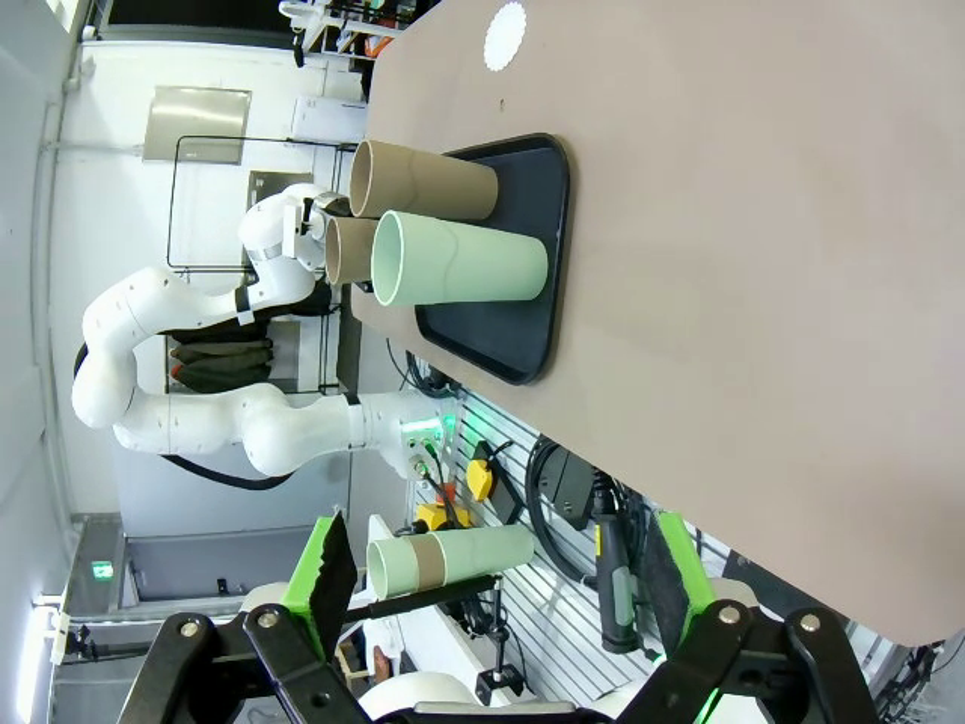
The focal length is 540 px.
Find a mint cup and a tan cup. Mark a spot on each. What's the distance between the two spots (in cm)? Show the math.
Mint cup: at (430, 260), depth ≈ 46.0 cm
Tan cup: at (394, 177), depth ≈ 54.1 cm
Difference across the image ≈ 12.0 cm
Depth difference = 54.1 - 46.0 = 8.1 cm
Total distance = √(difference across the image² + depth difference²) = √(12.0² + 8.1²) = 14.5 cm
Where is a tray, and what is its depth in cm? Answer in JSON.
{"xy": [504, 338], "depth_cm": 61.1}
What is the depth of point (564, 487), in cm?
73.4
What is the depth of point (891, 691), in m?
0.335
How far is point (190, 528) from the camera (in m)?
4.322
